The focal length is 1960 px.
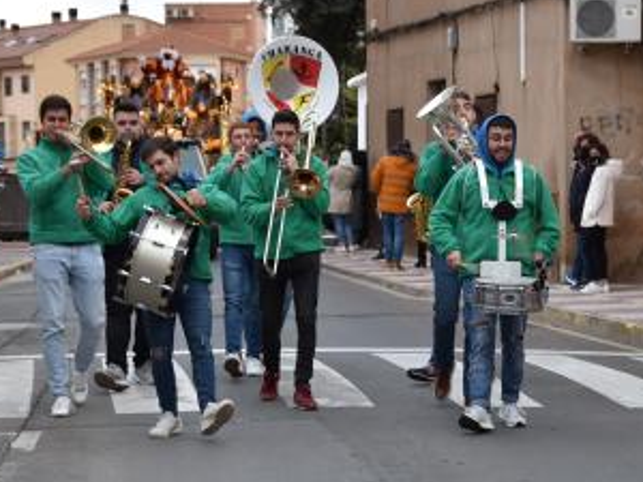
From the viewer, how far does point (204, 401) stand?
11.1 m

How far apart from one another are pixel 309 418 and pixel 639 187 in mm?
14078

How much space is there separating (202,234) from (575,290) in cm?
1282

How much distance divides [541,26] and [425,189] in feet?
42.0

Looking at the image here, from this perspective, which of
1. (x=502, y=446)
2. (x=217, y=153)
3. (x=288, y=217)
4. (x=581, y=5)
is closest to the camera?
(x=502, y=446)

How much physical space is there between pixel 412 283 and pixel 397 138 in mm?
9200

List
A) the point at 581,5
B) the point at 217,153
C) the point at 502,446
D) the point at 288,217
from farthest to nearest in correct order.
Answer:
the point at 217,153 → the point at 581,5 → the point at 288,217 → the point at 502,446

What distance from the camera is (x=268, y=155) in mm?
12898

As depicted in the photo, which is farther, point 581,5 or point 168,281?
point 581,5

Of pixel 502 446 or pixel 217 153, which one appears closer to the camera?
pixel 502 446

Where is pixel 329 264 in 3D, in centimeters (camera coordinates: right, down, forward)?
(12, 39, 3212)

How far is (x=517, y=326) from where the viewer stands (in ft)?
37.2

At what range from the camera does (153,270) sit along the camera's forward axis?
36.2 ft

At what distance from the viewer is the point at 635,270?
82.1 ft

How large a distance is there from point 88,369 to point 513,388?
10.8 feet

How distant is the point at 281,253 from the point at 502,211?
5.73 ft

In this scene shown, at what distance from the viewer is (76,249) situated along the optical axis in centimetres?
1219

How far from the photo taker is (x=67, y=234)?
12.1 metres

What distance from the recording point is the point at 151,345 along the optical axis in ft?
36.6

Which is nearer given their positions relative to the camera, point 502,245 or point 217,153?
point 502,245

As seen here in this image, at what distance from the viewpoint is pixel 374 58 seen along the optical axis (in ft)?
118

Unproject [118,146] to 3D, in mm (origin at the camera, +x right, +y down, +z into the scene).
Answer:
(-1363, -635, 13311)

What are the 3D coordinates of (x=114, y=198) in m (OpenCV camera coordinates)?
(-1.23, -0.26, 11.78)
